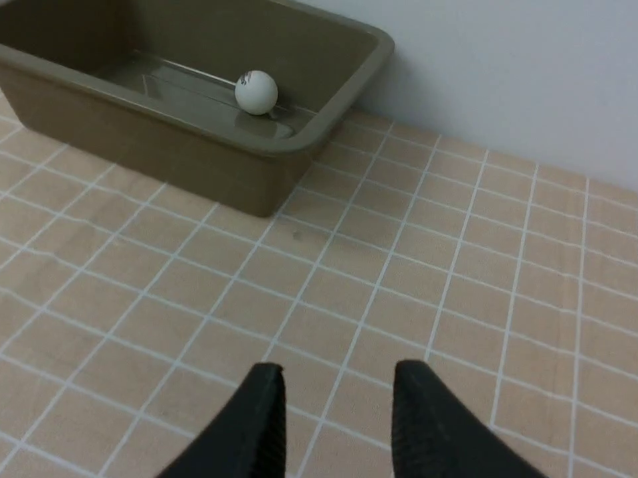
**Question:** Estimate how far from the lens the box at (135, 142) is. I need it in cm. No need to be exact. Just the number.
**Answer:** 46

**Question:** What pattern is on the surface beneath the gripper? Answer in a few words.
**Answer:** A grid of white lines

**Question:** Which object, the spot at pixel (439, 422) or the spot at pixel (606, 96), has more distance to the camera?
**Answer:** spot at pixel (606, 96)

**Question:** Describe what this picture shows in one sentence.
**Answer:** A brown open container holding a small white ball sits on a tan surface with white lines, next to a pale wall, with two dark gripper fingers in the foreground.

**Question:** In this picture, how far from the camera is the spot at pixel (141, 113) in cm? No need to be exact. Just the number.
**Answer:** 43

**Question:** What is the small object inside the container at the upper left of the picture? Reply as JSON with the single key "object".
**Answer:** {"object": "white ball"}

